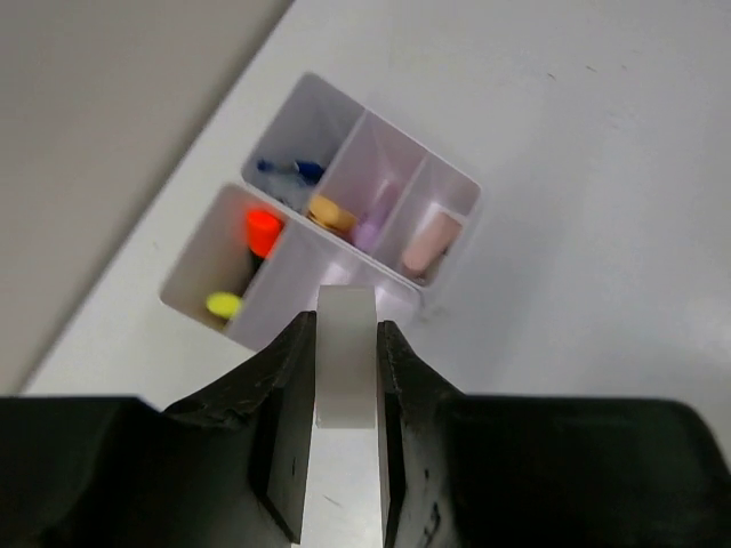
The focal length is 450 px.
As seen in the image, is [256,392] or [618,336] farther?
[618,336]

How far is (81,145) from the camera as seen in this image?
1.234ft

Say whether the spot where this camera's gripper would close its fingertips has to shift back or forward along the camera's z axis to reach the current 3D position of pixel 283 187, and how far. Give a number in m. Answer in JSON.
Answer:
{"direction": "forward", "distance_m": 0.161}

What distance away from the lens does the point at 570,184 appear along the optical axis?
0.401 meters

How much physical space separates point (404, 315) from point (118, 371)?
11.05 inches

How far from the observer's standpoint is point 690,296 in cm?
36.2

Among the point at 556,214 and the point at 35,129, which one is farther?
the point at 556,214

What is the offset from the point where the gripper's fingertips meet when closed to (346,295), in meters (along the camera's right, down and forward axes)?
(0.000, -0.011, -0.005)

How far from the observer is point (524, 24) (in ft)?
1.475

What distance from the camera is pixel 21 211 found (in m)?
0.358

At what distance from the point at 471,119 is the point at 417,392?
0.402 metres

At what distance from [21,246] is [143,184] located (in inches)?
4.97

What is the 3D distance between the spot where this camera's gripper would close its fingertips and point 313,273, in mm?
227

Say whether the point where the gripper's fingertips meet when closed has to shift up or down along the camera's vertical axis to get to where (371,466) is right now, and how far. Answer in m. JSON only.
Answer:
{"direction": "down", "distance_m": 0.139}

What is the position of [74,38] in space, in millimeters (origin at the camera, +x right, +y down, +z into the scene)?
(-215, -178, 328)

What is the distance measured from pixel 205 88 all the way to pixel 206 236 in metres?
0.241

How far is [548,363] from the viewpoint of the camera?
36.7cm

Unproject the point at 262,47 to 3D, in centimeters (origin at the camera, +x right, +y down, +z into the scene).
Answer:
(-11.8, -26.3, 50.8)

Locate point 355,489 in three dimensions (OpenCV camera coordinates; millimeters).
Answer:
(-8, 174, 368)

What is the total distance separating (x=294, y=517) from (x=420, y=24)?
1.622 ft

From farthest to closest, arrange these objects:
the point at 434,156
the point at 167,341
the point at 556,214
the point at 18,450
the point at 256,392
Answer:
the point at 167,341
the point at 556,214
the point at 434,156
the point at 256,392
the point at 18,450

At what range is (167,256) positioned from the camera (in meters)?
0.450

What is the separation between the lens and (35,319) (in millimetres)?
422

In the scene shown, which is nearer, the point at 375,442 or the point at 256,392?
the point at 256,392

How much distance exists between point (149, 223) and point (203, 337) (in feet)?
0.455

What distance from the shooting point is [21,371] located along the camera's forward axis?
17.16 inches

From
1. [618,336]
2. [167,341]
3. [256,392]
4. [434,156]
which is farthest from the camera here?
[167,341]
